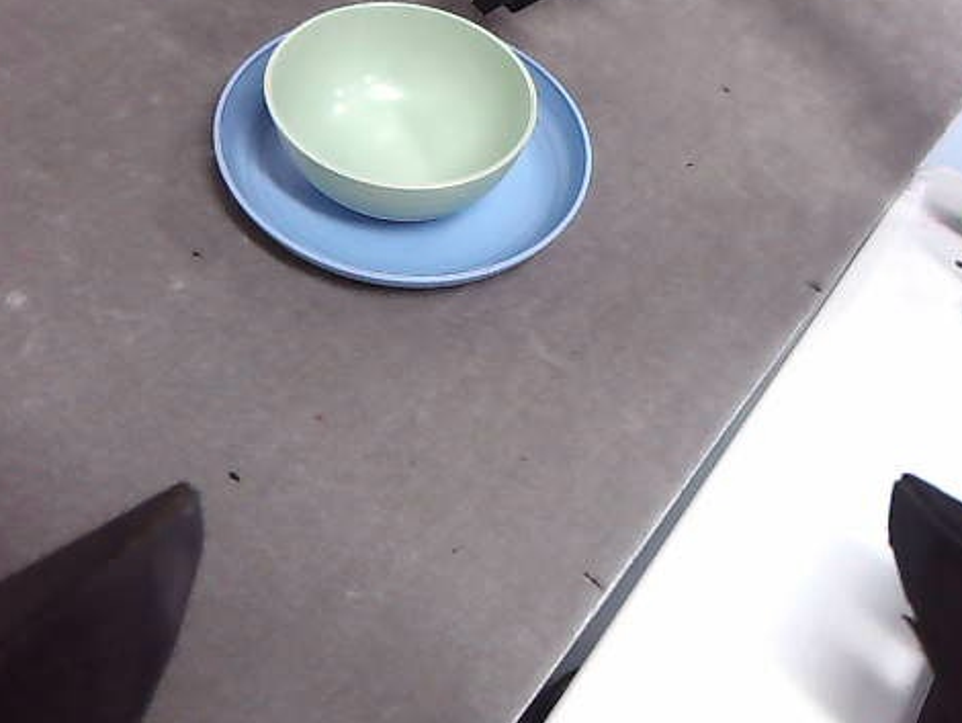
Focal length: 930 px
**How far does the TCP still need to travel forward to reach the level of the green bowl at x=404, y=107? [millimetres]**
424 mm

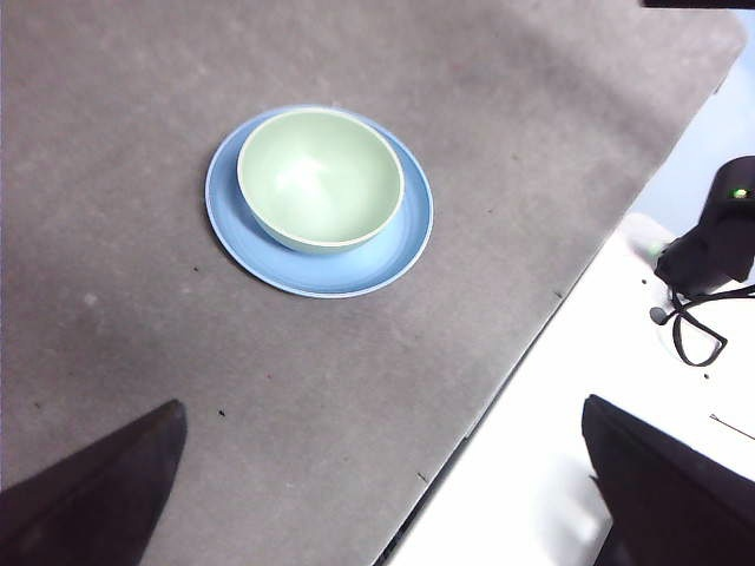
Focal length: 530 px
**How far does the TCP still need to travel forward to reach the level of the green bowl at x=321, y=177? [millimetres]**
395 mm

